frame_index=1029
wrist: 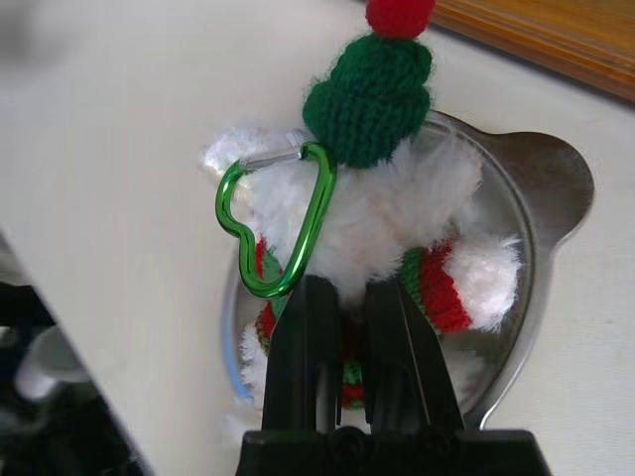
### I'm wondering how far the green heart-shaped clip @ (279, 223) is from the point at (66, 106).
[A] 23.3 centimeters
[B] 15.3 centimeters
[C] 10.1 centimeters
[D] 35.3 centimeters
D

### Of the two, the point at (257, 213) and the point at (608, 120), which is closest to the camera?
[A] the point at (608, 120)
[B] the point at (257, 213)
B

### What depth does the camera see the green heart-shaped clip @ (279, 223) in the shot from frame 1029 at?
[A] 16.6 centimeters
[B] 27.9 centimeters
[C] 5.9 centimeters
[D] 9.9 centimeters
D

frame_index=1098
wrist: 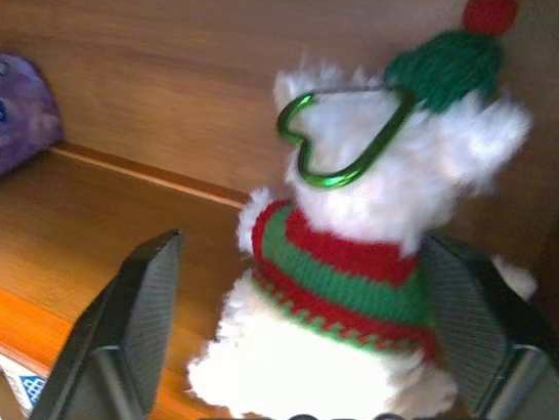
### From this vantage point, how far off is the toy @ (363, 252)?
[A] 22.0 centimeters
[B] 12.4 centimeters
B

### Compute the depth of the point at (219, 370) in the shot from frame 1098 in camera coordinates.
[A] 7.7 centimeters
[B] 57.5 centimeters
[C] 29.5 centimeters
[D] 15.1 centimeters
D

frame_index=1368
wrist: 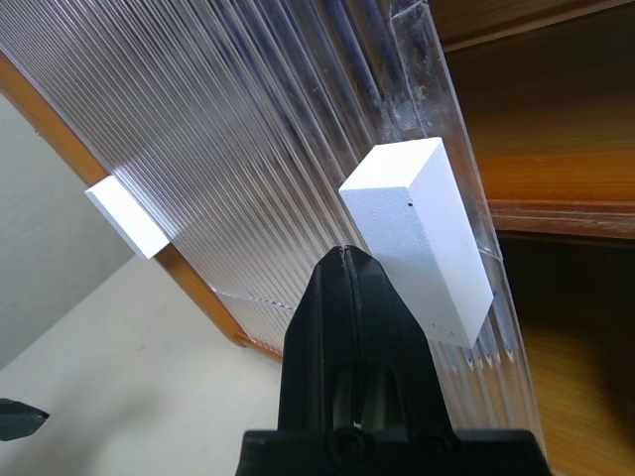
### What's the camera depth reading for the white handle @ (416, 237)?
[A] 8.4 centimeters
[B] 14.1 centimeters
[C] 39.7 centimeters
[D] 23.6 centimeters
A

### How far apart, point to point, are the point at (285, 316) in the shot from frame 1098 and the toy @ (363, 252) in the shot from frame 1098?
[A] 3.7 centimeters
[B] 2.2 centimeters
A

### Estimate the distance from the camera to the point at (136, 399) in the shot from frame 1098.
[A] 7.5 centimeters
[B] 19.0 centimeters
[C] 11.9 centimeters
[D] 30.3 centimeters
A

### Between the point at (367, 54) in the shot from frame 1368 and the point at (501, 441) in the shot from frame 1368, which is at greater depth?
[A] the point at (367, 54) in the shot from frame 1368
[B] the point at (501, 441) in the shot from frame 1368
A

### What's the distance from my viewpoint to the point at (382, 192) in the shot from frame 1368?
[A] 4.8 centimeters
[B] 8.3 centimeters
B

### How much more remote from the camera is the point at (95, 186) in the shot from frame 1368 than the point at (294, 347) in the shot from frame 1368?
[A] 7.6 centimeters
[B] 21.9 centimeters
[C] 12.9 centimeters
C

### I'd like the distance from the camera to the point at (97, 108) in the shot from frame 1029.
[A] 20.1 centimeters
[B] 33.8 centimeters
B

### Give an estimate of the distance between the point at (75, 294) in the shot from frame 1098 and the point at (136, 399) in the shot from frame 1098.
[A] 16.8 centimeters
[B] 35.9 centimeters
A

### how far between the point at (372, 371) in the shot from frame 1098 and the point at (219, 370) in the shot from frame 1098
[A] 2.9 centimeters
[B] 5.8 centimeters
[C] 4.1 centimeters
B

